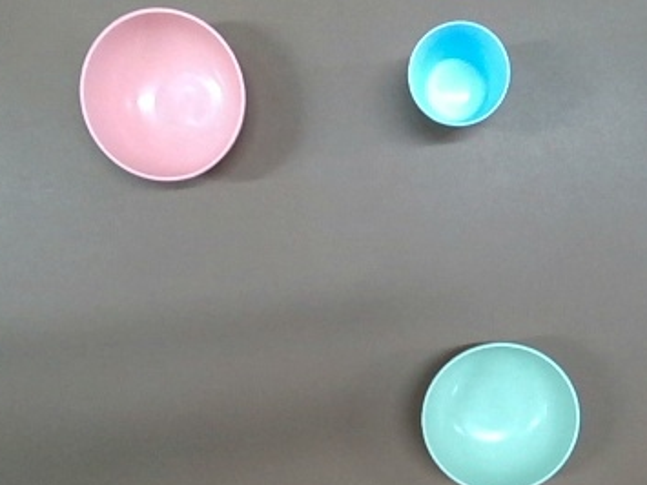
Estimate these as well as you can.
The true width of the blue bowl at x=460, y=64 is 8 cm.
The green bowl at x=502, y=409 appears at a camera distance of 65 cm.
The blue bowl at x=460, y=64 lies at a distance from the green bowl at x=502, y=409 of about 31 cm.
